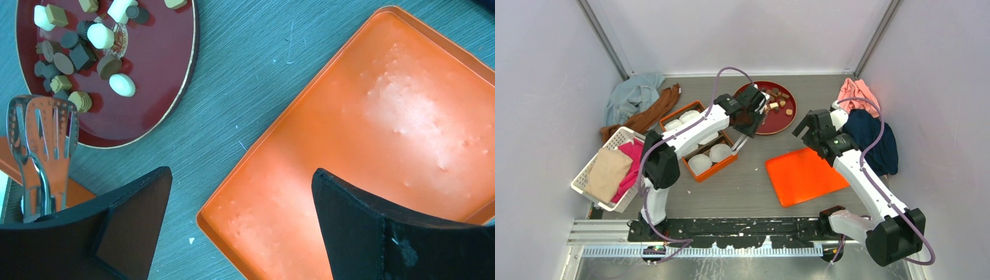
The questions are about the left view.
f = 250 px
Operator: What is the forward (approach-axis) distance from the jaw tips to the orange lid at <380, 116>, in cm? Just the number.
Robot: 10.2
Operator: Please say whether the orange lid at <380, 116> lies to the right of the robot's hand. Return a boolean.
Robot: true
